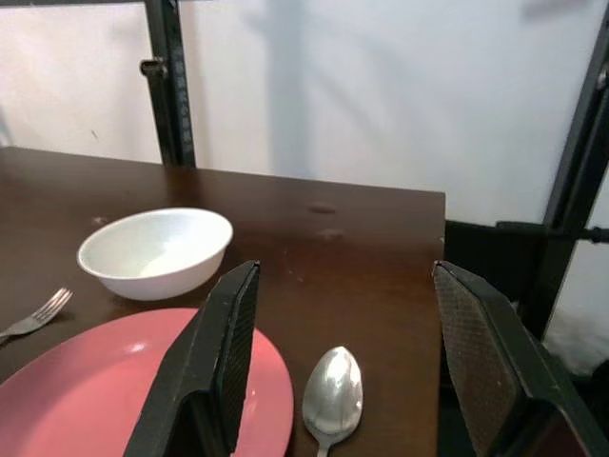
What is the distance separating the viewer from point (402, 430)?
0.837 feet

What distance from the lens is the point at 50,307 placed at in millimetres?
364

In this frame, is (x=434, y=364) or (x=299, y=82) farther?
(x=299, y=82)

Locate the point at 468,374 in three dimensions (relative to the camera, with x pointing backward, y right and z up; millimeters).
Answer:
(-84, 36, -34)

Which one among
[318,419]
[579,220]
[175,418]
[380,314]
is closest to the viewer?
[175,418]

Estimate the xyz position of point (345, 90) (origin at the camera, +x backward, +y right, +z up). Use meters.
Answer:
(-0.908, 0.097, 0.308)

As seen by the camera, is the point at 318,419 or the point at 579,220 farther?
the point at 579,220

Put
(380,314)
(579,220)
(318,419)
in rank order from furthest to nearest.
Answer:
(579,220)
(380,314)
(318,419)

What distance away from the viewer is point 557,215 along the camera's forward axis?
73.1 cm

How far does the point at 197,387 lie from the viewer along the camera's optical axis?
0.066 m

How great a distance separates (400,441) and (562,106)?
0.805 metres

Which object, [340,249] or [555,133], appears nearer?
[340,249]

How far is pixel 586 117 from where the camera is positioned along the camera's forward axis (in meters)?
0.645

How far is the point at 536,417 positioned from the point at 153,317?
32.2cm

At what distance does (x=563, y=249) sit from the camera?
2.458 feet

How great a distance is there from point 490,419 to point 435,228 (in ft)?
1.571

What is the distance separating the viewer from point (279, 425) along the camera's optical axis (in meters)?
0.239

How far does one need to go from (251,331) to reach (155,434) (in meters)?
0.032

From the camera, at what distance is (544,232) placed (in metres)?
0.737

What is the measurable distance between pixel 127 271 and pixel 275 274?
15.9cm

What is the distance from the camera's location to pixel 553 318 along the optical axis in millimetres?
933

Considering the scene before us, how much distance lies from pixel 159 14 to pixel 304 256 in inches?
25.81

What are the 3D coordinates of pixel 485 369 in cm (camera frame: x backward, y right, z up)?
(-7.7, 3.6, -3.0)
